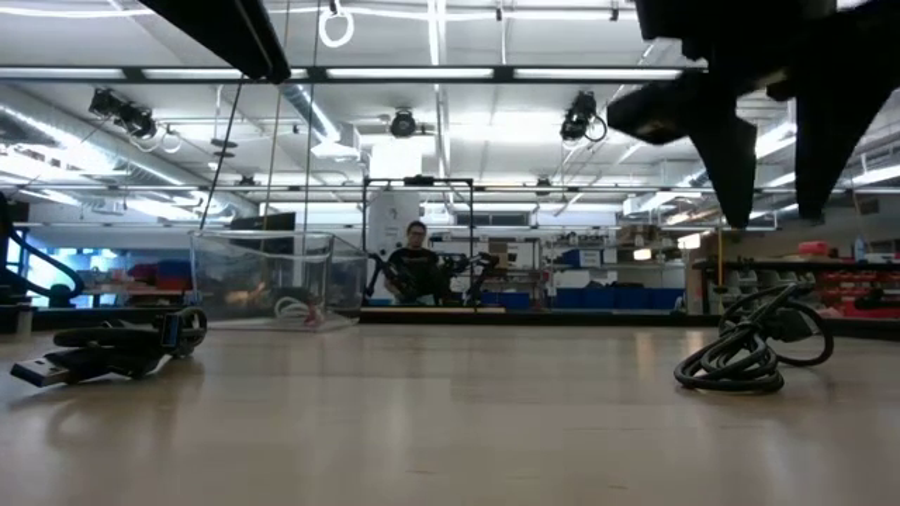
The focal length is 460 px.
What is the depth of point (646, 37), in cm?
22.9
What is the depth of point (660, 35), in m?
0.239
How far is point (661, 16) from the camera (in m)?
0.217
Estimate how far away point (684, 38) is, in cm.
24.8
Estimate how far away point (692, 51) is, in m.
0.254
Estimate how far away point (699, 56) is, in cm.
25.8
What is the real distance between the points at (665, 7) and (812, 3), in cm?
6.6
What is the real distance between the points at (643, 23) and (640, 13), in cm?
0.5
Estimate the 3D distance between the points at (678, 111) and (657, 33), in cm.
4.7
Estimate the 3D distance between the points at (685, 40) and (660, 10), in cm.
4.4
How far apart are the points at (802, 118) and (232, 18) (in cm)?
26.2
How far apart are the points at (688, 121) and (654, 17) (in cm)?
6.6
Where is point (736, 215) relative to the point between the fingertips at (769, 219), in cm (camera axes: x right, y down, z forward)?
-0.9, -0.3, 1.2
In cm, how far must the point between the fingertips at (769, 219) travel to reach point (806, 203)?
2.0
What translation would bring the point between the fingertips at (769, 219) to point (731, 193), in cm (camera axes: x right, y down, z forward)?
-1.1, -1.5, 1.3
